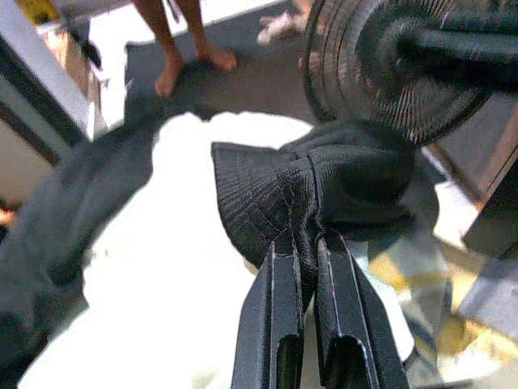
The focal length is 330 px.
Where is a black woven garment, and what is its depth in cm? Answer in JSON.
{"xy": [341, 178], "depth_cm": 10.2}
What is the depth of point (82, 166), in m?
0.240
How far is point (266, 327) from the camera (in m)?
0.067
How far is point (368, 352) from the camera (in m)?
0.062
